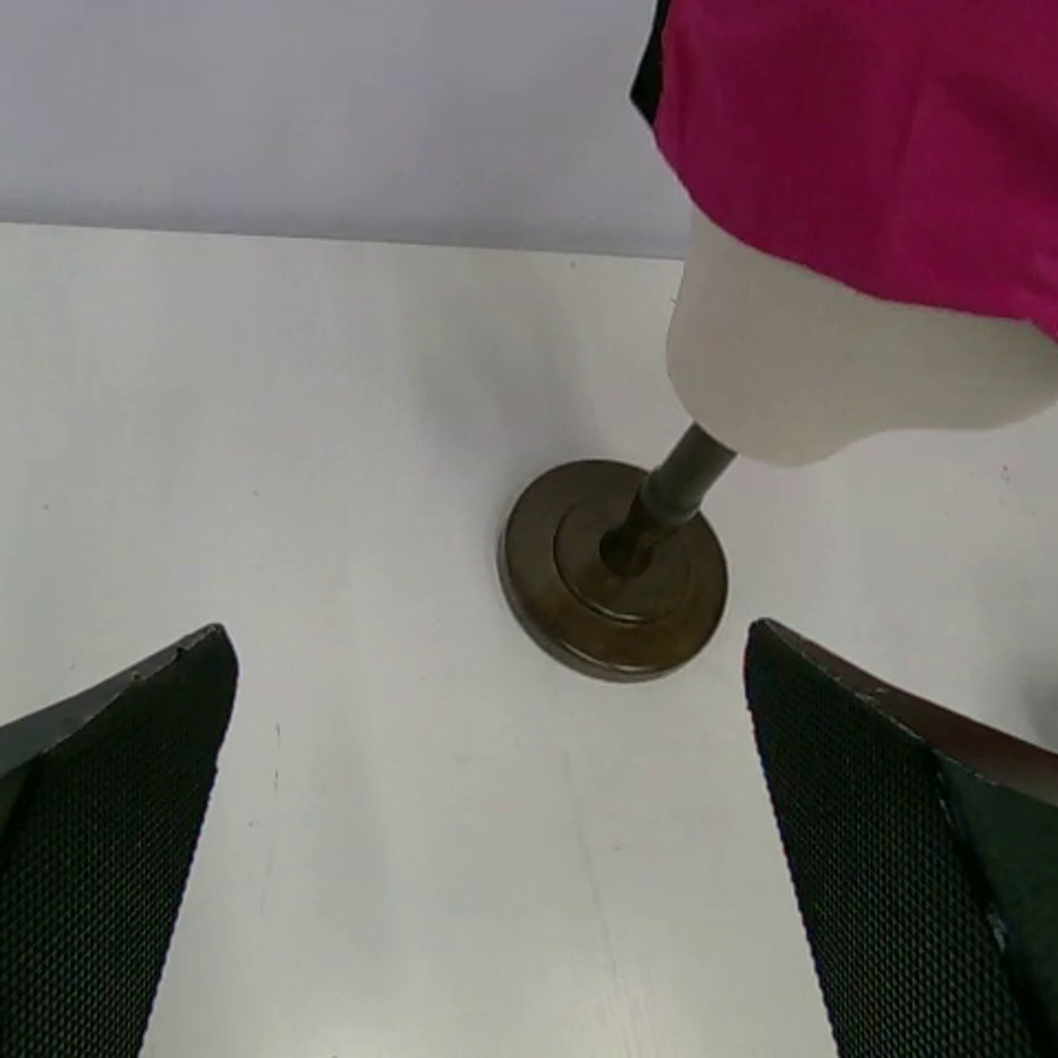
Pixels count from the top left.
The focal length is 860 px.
Given a maximum jaw aperture of 11 cm, is the dark round stand at (613, 574) too wide to be grasped between the jaws? True or false?
True
Given that the pink hat at (986, 159) won't move, must the dark round stand at (613, 574) go left or right to reach it?
Right
In image coordinates, must the pink hat at (986, 159) move up or down to reach the dark round stand at (613, 574)?
Down
